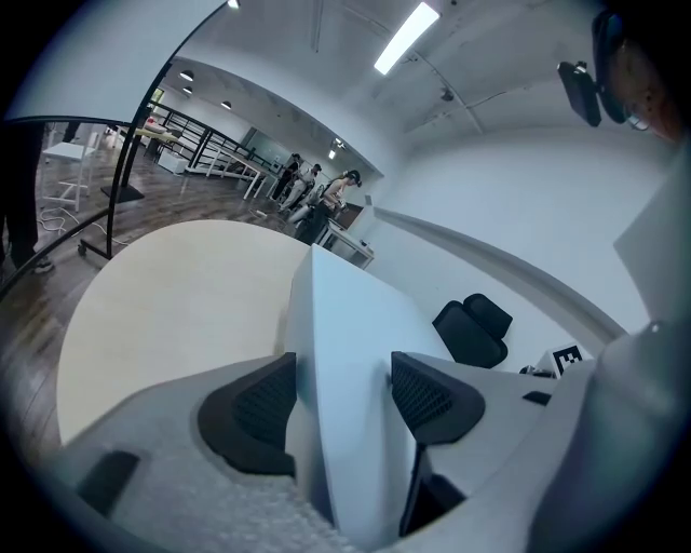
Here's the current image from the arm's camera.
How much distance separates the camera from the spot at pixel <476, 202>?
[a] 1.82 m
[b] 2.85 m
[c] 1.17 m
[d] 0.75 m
[c] 1.17 m
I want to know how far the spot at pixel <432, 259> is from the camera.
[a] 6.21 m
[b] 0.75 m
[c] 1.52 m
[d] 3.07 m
[c] 1.52 m
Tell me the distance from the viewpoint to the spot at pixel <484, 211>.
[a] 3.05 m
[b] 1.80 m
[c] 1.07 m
[c] 1.07 m
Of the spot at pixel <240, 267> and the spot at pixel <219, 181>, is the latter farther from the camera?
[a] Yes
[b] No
[a] Yes
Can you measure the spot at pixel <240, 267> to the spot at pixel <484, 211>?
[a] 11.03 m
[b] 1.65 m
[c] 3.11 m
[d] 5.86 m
[b] 1.65 m
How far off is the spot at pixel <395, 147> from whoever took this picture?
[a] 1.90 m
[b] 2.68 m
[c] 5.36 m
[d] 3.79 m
[b] 2.68 m
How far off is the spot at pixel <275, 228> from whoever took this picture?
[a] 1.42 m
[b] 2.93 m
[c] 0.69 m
[b] 2.93 m
